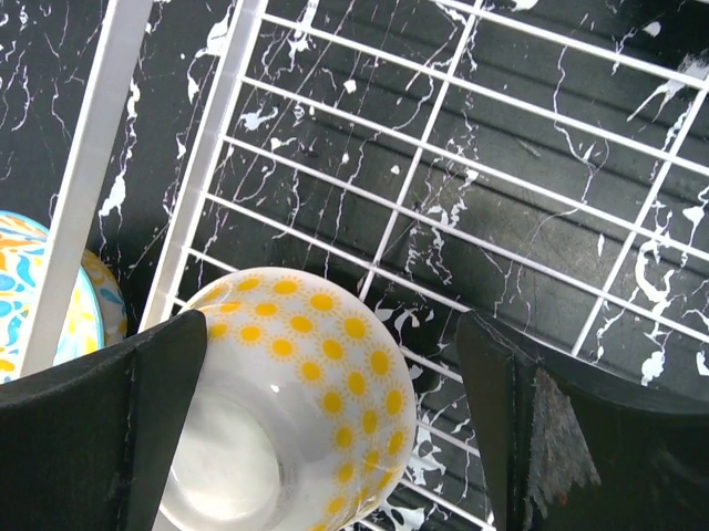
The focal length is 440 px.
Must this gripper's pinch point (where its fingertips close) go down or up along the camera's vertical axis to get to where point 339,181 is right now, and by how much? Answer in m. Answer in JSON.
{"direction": "up", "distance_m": 0.061}

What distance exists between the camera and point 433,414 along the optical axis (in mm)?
225

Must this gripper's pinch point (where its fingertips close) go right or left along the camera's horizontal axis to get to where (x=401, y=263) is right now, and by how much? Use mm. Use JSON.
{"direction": "right", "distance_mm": 32}

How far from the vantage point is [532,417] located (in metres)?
0.092

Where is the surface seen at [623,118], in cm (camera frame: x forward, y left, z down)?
(19.3, -12.0, -6.7)

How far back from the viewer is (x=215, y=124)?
0.608 ft

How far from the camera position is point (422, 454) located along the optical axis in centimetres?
22.8

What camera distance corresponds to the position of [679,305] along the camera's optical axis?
194 mm

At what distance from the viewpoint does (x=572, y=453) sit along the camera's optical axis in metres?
0.076

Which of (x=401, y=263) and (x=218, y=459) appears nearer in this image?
(x=218, y=459)

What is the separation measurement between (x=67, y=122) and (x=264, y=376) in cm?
22.7

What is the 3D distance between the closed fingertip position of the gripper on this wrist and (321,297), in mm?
19

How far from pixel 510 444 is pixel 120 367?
0.297 feet

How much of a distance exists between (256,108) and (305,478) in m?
0.184

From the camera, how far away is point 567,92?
7.76 inches

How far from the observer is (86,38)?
25.4cm

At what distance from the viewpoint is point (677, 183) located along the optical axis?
0.190 meters

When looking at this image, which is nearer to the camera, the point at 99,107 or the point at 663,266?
the point at 99,107

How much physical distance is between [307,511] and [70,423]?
93 millimetres

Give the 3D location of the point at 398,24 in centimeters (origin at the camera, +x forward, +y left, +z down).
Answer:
(21.2, -2.1, -12.0)

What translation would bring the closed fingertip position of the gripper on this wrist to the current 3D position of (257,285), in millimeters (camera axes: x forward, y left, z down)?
(22, 30, -10)

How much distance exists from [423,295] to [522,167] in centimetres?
7.7

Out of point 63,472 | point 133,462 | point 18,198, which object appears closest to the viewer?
point 63,472

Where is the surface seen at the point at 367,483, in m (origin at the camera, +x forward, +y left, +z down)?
(0.158, -0.004, 0.078)

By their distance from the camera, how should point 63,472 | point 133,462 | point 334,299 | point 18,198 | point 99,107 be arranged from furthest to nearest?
point 18,198 → point 334,299 → point 99,107 → point 133,462 → point 63,472

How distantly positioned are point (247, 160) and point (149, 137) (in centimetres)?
6.4

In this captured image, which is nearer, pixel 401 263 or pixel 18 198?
pixel 401 263
